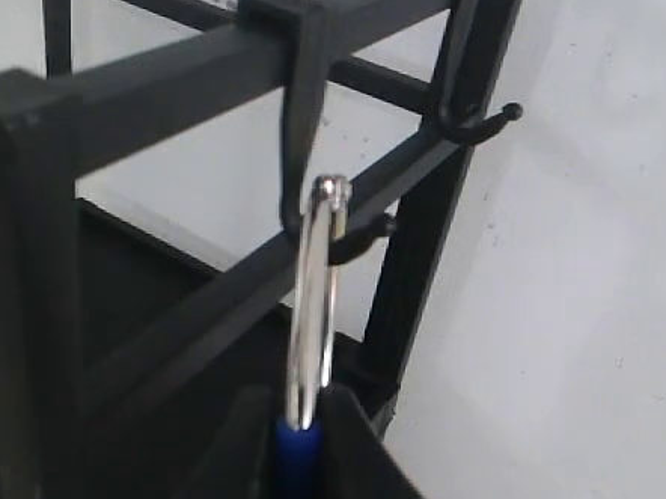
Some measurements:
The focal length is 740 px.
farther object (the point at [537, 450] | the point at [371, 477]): the point at [537, 450]
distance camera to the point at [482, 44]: 0.26 m
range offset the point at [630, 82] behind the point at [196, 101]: 0.16 m
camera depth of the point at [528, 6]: 0.28 m
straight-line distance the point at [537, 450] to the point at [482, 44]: 0.20 m
